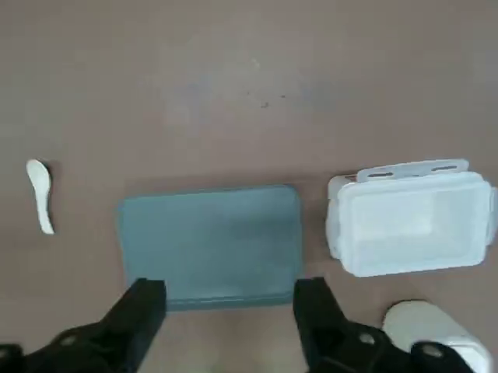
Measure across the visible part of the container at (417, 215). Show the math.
Physical span ≈ 17.6 cm
Opposite edges: (406, 164), (417, 270)
Span in the image = sqrt((417 - 406)^2 + (270 - 164)^2) = 107 px
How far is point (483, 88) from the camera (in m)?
0.53
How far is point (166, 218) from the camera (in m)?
0.58
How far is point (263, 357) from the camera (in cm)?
65.6
